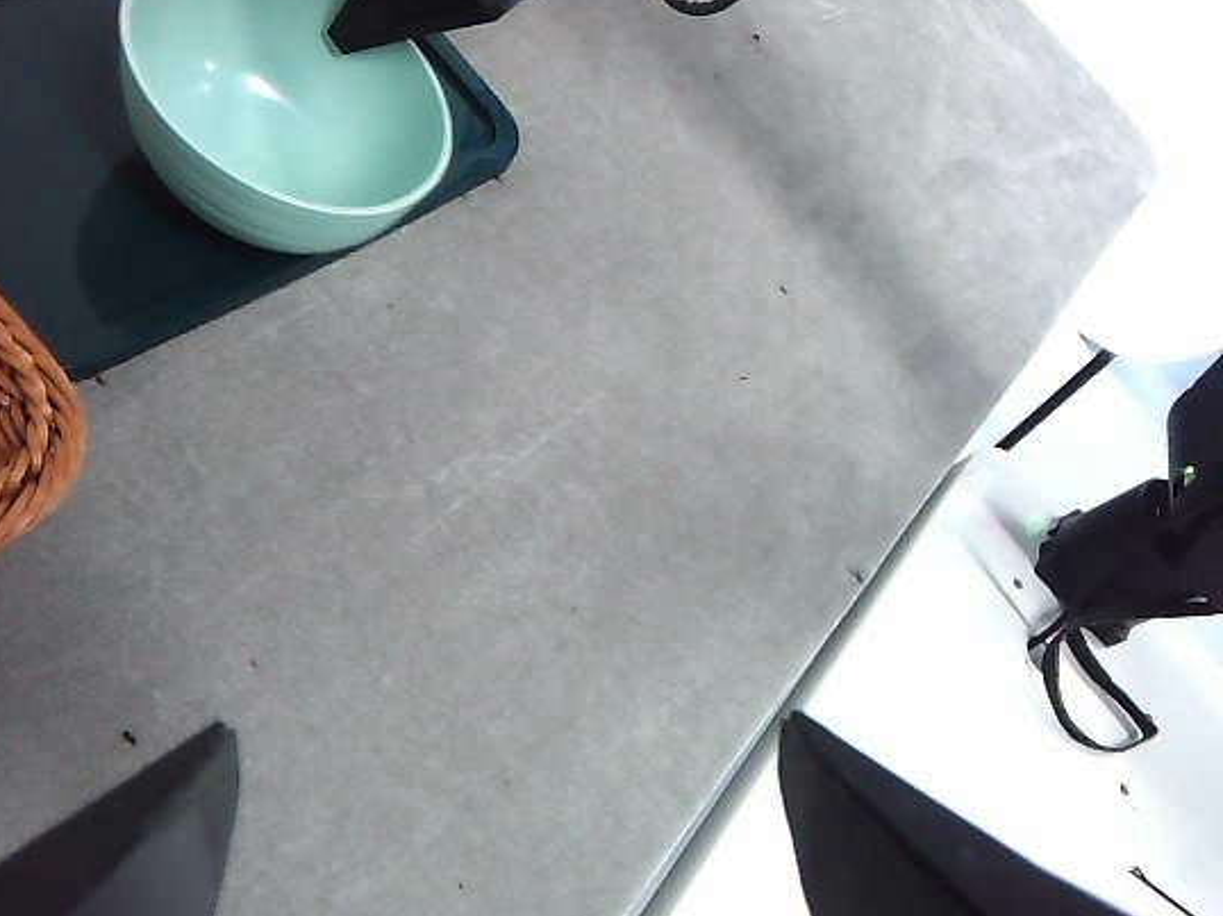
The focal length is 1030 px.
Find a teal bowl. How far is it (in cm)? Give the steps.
Location: (301, 146)
Opposite edges: (126, 102), (446, 102)
Apparent size = 446 - 126 = 320 px
Physical size: about 12.1 cm
Distance from the camera = focal length * physical size / apparent size = 1030 * 12.1 / 320 = 38.9 cm
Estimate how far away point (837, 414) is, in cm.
51.9
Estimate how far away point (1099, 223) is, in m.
0.74
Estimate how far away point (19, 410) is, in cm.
27.4
